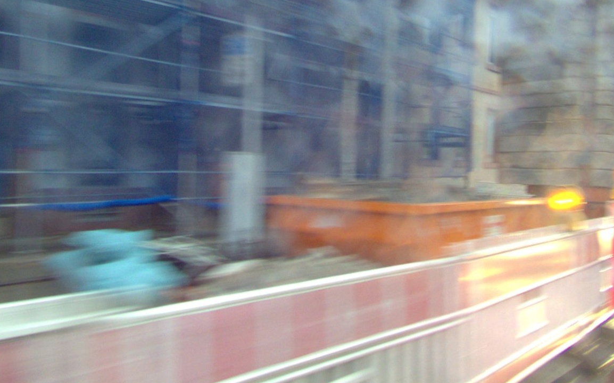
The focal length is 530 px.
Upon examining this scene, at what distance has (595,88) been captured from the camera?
10913 mm

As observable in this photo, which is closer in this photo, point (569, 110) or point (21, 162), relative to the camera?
point (21, 162)

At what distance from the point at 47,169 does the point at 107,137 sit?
3.24 ft

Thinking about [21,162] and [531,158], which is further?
[531,158]

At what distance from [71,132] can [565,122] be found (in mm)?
9372

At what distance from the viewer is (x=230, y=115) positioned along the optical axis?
11135 mm

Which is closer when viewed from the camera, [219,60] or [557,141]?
[219,60]

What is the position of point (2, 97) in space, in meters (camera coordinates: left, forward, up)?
(4.76, 7.71, 1.41)

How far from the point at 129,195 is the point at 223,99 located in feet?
8.33

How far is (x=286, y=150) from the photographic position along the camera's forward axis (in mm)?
12717

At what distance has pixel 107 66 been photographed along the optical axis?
7477mm

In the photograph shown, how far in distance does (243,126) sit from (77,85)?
189 inches

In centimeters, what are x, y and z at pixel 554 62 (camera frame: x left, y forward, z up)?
(-482, 1101, 247)

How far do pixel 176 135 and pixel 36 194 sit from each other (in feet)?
9.25

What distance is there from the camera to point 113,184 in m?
9.41

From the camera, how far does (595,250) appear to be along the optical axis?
5042 millimetres

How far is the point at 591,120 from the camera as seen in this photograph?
36.0 ft

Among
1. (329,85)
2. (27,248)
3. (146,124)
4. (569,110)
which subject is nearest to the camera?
(27,248)

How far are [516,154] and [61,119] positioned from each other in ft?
29.7

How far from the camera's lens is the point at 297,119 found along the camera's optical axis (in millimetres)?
12411

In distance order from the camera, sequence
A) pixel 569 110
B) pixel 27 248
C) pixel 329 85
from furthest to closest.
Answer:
pixel 329 85
pixel 569 110
pixel 27 248

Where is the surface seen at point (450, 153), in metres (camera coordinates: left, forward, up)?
(-4.74, 18.40, 1.24)

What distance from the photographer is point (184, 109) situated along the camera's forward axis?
34.4 ft
